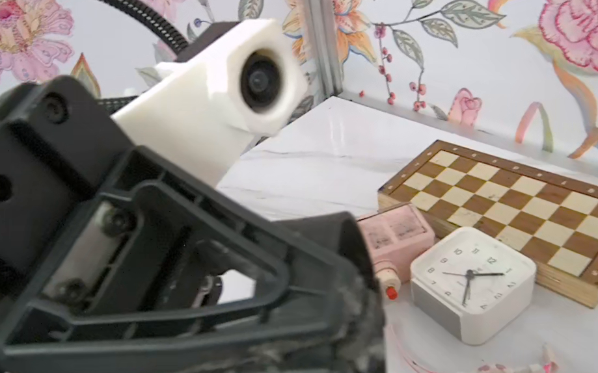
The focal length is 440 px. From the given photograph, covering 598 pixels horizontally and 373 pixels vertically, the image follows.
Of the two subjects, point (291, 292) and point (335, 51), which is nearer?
point (291, 292)

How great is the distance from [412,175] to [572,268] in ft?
0.67

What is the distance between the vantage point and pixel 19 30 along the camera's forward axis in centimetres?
56.3

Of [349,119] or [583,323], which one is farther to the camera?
[349,119]

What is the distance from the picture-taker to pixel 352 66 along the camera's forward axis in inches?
33.60

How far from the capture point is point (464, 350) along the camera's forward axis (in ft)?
1.28

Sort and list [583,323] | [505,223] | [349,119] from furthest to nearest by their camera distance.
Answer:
[349,119], [505,223], [583,323]

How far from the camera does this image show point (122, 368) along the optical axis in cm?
8.8

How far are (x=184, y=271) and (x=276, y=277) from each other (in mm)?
30

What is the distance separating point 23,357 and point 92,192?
0.133ft

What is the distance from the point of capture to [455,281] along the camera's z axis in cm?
41.4

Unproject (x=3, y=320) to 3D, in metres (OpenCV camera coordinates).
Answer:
(-0.069, 0.029, 0.094)

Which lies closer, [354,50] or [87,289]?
[87,289]

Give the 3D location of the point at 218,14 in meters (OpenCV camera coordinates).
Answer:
(-0.133, -0.252, 0.734)

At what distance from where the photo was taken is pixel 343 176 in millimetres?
641

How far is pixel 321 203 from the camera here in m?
0.60

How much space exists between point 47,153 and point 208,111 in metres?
0.06

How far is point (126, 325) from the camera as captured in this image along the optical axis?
90 millimetres

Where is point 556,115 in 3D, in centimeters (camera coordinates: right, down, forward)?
(32.2, -7.9, 59.6)

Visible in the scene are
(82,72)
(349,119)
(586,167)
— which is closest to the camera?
(586,167)

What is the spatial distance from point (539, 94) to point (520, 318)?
1.022 feet

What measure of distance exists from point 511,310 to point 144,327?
1.278 feet

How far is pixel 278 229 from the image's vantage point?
3.92 inches
